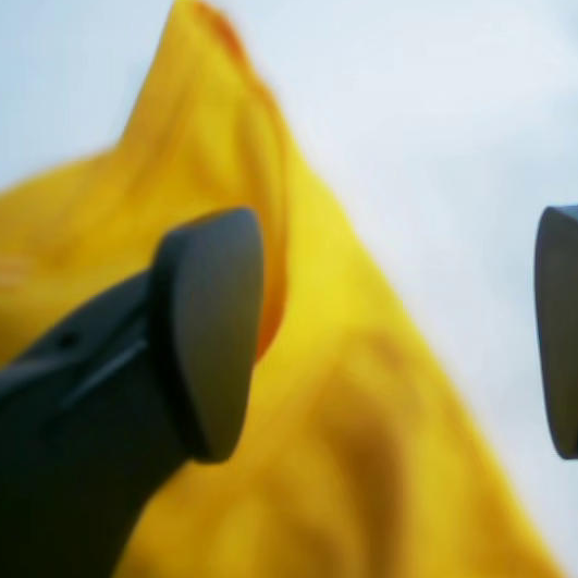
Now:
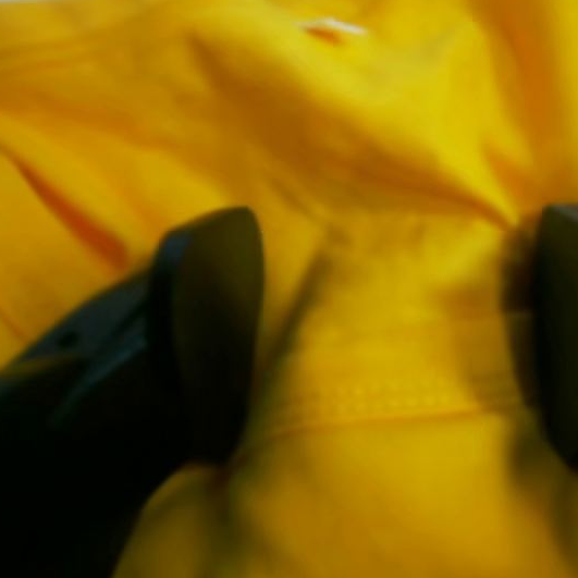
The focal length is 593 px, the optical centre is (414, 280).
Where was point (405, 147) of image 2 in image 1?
hidden
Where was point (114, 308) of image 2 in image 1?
on the gripper
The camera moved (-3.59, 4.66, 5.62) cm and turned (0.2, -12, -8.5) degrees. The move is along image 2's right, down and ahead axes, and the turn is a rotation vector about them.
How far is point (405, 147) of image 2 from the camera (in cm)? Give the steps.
Match in image 1: hidden, so can't triangulate
Estimated depth ≈ 10.9 cm
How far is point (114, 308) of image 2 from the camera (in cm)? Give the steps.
Match in image 1: it moves with the camera, so can't triangulate
Estimated depth ≈ 8.1 cm
